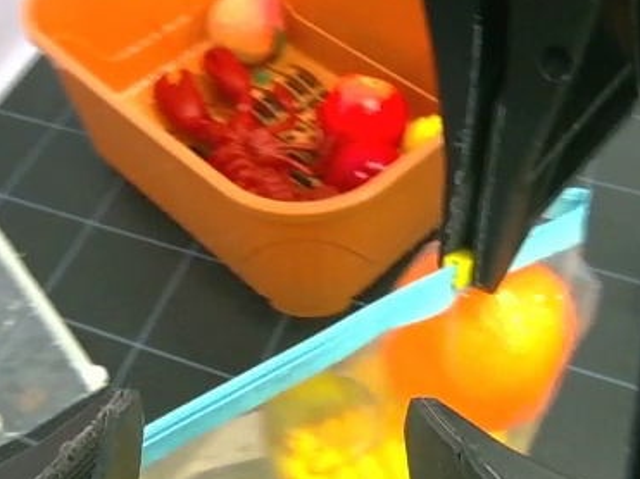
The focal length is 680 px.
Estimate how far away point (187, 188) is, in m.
0.505
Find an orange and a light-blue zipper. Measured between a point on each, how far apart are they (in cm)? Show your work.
Orange: at (490, 357), depth ≈ 23.6 cm
Light-blue zipper: at (421, 300), depth ≈ 21.2 cm
Offset across the image ≈ 3.4 cm
Depth offset = 23.6 - 21.2 = 2.4 cm
Distance = √(offset across the image² + depth offset²) = √(3.4² + 2.4²) = 4.2 cm
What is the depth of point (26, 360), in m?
0.570
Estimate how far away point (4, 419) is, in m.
0.543
